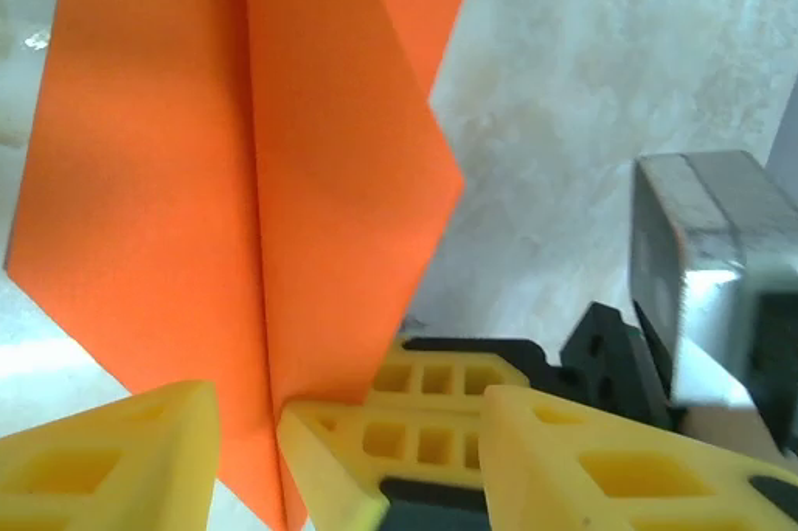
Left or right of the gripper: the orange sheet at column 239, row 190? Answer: For the orange sheet at column 239, row 190, it's left.
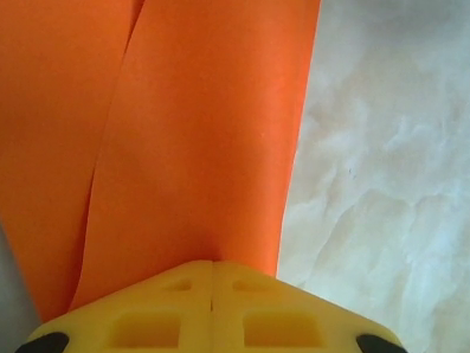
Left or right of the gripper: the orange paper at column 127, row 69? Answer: For the orange paper at column 127, row 69, it's left.
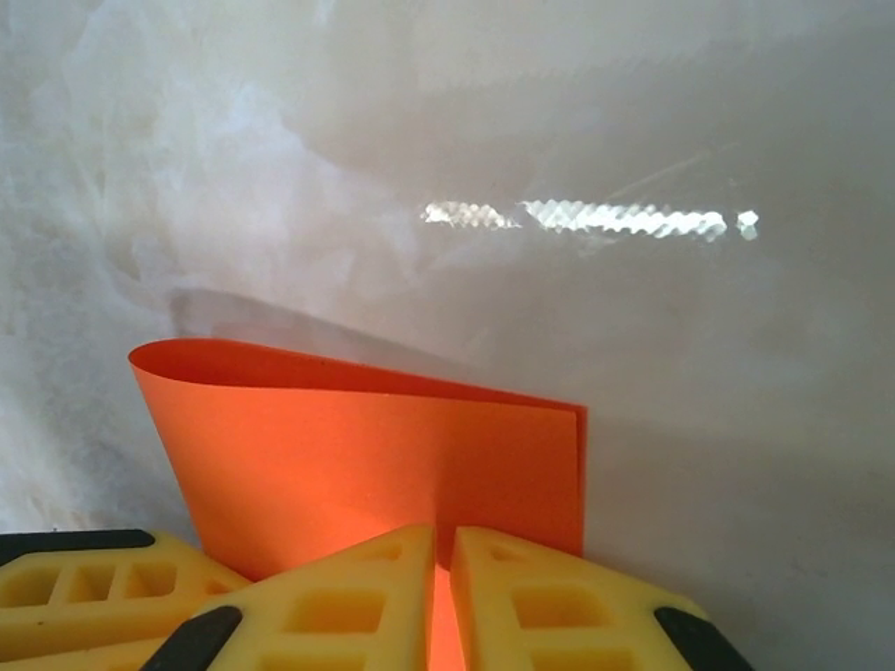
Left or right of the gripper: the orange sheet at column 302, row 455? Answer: For the orange sheet at column 302, row 455, it's left.
